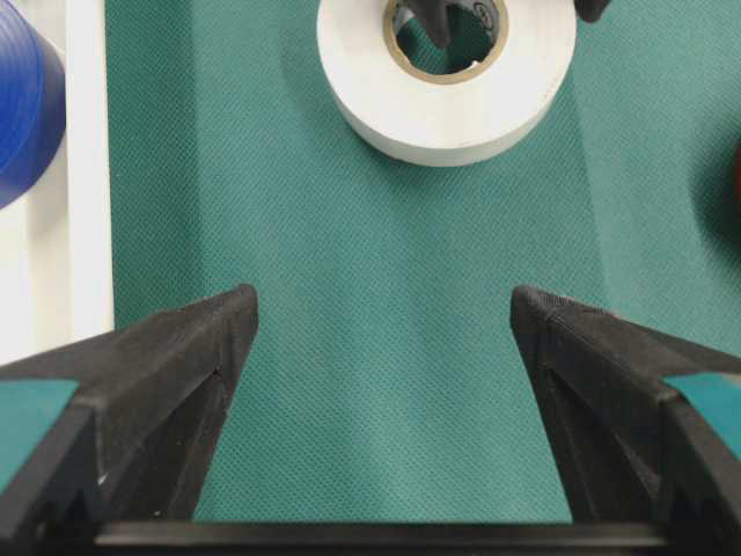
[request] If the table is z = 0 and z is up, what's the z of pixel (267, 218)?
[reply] 0 millimetres
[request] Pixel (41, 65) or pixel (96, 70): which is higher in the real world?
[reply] pixel (96, 70)
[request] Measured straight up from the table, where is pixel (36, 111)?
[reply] 20 millimetres
